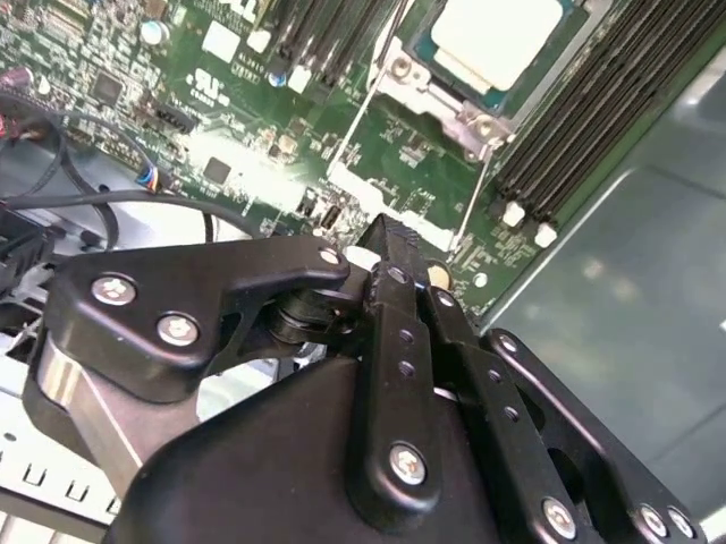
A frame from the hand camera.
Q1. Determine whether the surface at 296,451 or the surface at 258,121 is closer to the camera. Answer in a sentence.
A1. I'd say the surface at 296,451.

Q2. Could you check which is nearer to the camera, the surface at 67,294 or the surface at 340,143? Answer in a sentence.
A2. That's the surface at 67,294.

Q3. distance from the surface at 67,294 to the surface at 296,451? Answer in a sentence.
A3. I get 1.7 inches.

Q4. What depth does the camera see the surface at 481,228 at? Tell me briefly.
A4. Approximately 9.3 inches.

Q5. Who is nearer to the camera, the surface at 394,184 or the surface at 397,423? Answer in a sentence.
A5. The surface at 397,423 is closer.

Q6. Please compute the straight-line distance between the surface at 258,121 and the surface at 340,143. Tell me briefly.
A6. Estimated: 1.6 inches.

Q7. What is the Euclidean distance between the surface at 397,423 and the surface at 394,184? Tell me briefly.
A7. Close to 6.6 inches.

